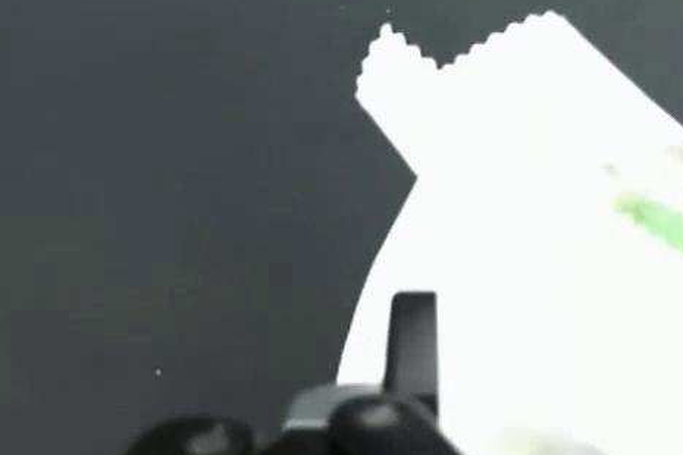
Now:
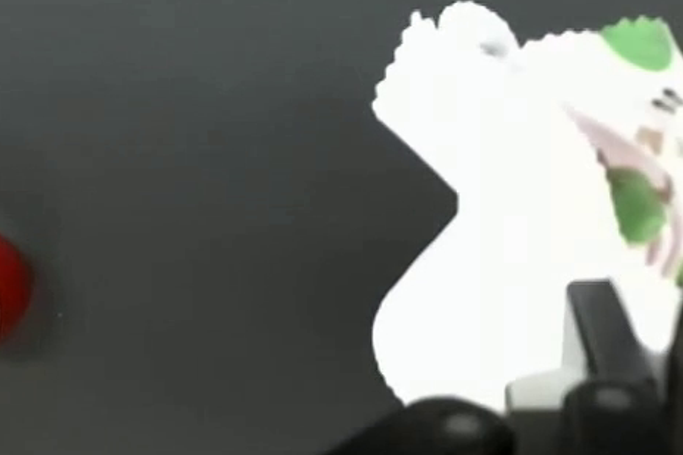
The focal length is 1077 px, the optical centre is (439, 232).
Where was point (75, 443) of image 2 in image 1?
out of view
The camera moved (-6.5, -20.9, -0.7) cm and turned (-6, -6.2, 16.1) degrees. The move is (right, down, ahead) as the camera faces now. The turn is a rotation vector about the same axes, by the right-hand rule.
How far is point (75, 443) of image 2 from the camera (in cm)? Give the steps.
Same point in image 1: out of view, so can't triangulate
Depth by eye ≈ 44.3 cm
